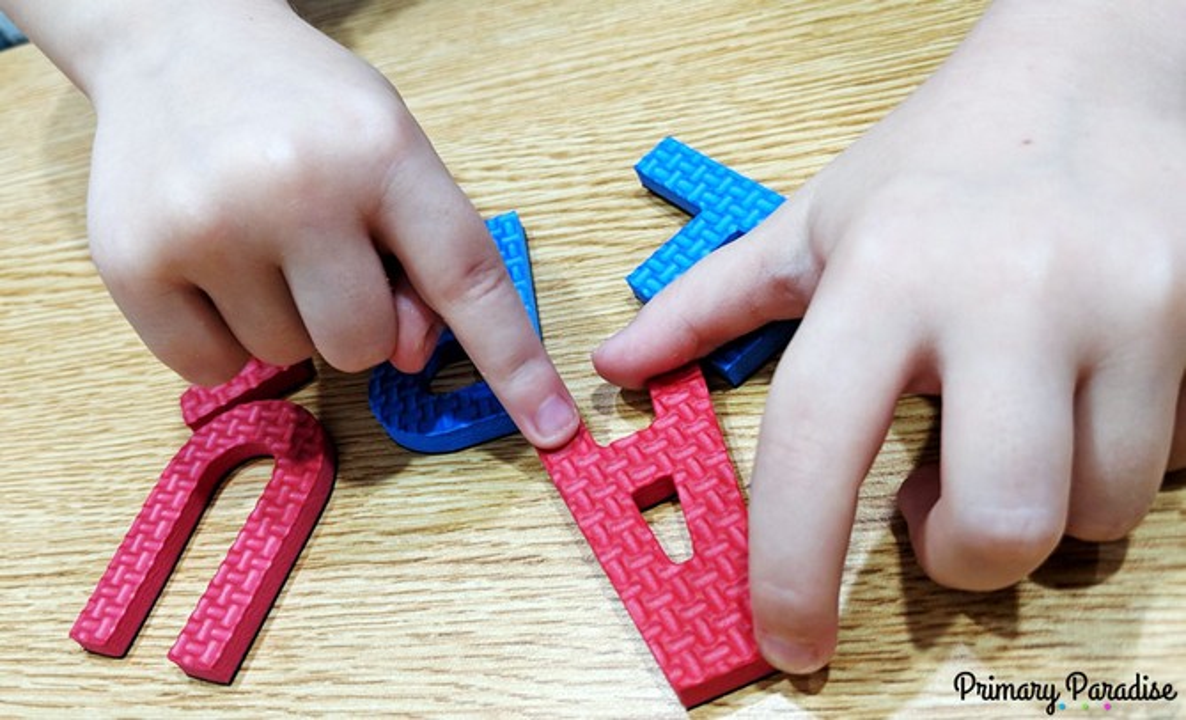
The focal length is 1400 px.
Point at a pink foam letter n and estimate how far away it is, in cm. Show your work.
Location: (241, 561)
Endpoints: (124, 653), (305, 412)
Size in the image = sqrt((305 - 124)^2 + (653 - 412)^2) = 301 px
Physical size ≈ 4.4 cm
Distance = focal length * physical size / size in the image = 1400 * 4.4 / 301 = 20.5 cm
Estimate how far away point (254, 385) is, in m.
0.22
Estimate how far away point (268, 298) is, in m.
0.20
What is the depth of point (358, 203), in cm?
18.8
